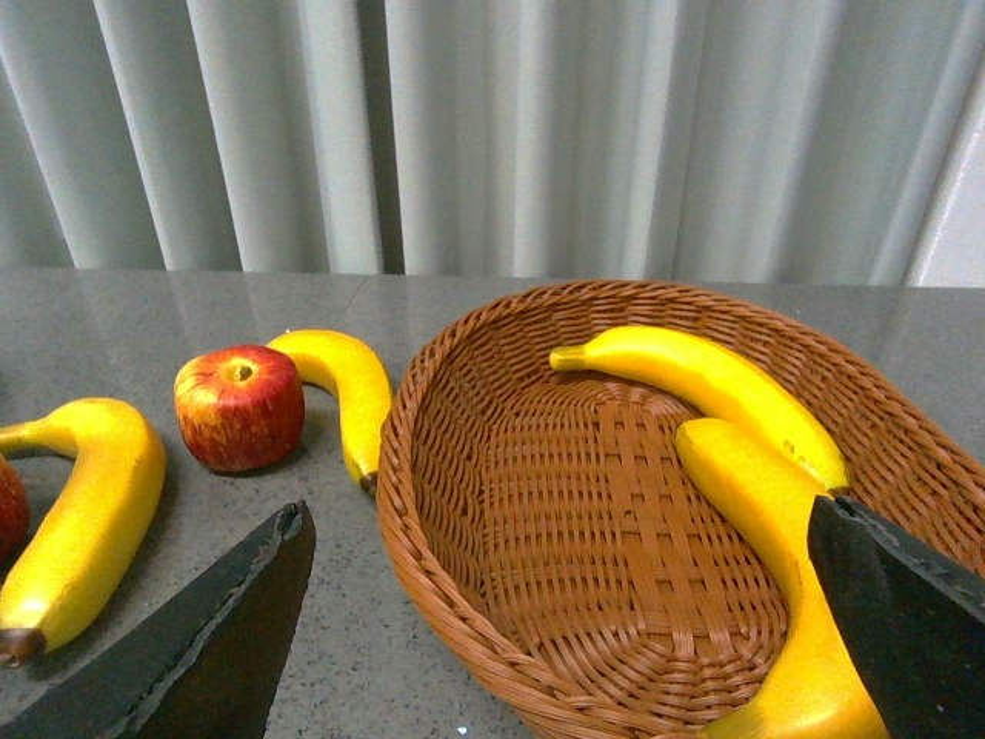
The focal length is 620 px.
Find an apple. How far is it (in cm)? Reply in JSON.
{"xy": [237, 393], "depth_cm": 33.7}
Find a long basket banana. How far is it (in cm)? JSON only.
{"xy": [811, 696], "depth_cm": 18.8}
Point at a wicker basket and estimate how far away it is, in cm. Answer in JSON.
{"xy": [556, 545], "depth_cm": 29.4}
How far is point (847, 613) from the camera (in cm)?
9.1
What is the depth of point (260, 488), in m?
0.345
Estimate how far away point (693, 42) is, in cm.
53.5
